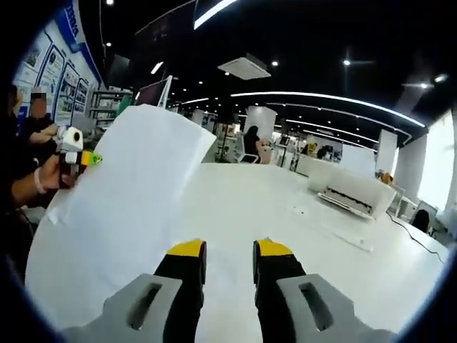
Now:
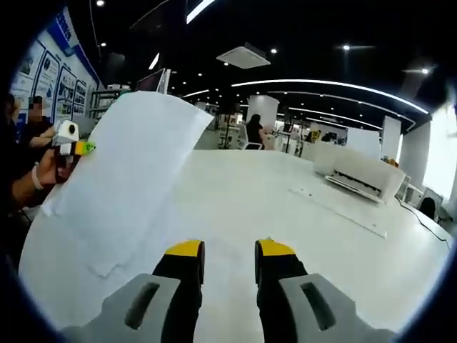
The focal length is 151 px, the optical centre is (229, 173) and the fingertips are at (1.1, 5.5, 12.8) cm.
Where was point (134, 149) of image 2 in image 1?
[141, 166]
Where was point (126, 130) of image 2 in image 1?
[133, 146]
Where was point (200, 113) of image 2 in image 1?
[206, 135]
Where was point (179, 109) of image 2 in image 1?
[183, 128]
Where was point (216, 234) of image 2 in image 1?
[216, 248]
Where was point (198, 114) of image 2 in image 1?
[202, 137]
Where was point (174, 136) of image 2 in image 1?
[178, 155]
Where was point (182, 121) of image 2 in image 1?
[186, 141]
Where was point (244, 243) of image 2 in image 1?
[241, 255]
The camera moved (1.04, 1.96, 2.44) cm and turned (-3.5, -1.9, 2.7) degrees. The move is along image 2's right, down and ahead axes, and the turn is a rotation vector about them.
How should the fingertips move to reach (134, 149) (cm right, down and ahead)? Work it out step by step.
Same point in image 1: (141, 166)
Lens distortion: too large to triangulate
Estimated depth ≈ 21.8 cm
Right of the camera ≈ -16.1 cm
Down from the camera ≈ -4.1 cm
From the fingertips = (right, down, depth) − fingertips = (-16.1, -4.1, 21.8) − (1.1, 5.5, 12.8) = (-17.2, -9.6, 9.0) cm
If I closed now, would that point be between the fingertips? no
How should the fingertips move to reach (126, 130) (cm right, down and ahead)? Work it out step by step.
Same point in image 1: (133, 146)
Lens distortion: too large to triangulate
Estimated depth ≈ 22.5 cm
Right of the camera ≈ -19.1 cm
Down from the camera ≈ -8.1 cm
From the fingertips = (right, down, depth) − fingertips = (-19.1, -8.1, 22.5) − (1.1, 5.5, 12.8) = (-20.2, -13.6, 9.7) cm
If I closed now, would that point be between the fingertips? no
